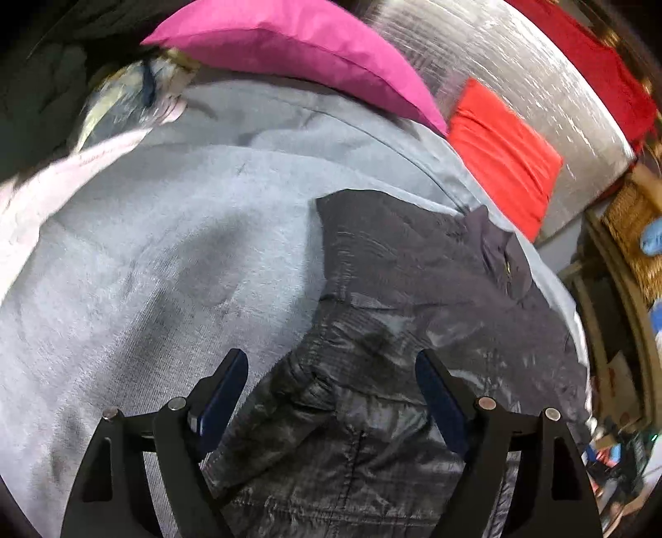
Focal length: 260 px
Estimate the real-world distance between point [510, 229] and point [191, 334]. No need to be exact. 0.56 m
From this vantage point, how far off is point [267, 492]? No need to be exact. 0.10 m
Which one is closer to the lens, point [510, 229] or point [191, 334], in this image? Point [191, 334]
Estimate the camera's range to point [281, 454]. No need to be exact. 0.11 m
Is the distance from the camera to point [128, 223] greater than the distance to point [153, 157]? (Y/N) N
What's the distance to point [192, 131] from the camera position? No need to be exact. 0.26 m
